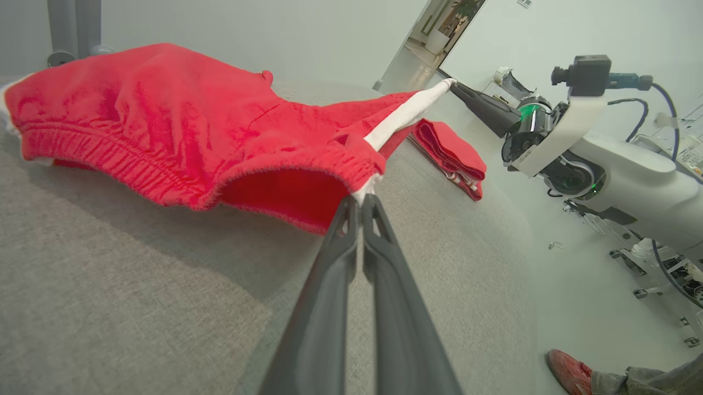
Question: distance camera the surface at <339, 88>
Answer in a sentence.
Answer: From where the picture was taken, the surface at <339, 88> is about 48.7 cm away.

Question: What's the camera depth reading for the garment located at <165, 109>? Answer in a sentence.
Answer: The distance between the camera and the garment located at <165, 109> comes out to 15.5 cm.

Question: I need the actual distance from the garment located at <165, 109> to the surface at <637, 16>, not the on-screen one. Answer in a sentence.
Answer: Measured point to point, the garment located at <165, 109> and the surface at <637, 16> are 403.5 cm apart.

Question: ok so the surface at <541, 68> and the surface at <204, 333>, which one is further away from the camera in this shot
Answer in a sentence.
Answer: In terms of distance to the camera, between the surface at <541, 68> and the surface at <204, 333> the larger belongs to the surface at <541, 68>.

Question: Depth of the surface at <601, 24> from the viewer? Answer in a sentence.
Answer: The scene depth at the surface at <601, 24> is 260.6 cm.

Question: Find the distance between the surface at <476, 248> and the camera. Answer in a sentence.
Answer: The depth of the surface at <476, 248> is 32.2 cm.

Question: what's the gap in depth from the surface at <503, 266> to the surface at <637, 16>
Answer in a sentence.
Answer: The front-to-back separation from the surface at <503, 266> back to the surface at <637, 16> is 208.0 cm.

